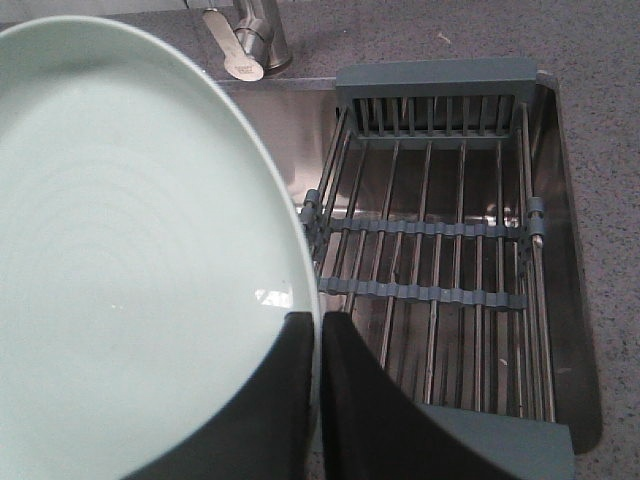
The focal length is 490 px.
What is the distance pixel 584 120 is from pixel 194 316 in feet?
1.291

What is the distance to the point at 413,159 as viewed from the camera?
0.494m

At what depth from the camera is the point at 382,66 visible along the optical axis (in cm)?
51.3

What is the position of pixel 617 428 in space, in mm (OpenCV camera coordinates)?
(156, 108, 261)

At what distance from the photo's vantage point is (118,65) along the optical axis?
166 millimetres

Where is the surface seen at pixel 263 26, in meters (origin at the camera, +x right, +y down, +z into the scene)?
(-0.058, -0.201, 0.498)

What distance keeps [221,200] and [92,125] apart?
0.195ft

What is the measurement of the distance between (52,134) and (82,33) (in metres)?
0.043

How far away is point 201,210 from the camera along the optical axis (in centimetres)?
16.2

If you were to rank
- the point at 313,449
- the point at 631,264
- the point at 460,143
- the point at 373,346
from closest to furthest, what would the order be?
1. the point at 313,449
2. the point at 631,264
3. the point at 373,346
4. the point at 460,143

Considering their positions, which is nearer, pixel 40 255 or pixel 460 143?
pixel 40 255

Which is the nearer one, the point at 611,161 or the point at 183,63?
the point at 183,63

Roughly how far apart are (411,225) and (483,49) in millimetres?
214

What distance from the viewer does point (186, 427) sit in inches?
6.22

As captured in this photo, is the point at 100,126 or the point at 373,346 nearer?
the point at 100,126

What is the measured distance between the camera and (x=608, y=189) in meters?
0.370

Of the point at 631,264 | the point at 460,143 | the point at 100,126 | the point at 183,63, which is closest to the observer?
the point at 183,63

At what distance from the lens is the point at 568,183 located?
1.263ft

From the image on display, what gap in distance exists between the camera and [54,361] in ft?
0.577

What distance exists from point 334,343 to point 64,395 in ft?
0.410

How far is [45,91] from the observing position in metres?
0.182

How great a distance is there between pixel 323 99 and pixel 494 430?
38.2 cm

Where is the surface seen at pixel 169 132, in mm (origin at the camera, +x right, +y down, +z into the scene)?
(-51, -31, 166)
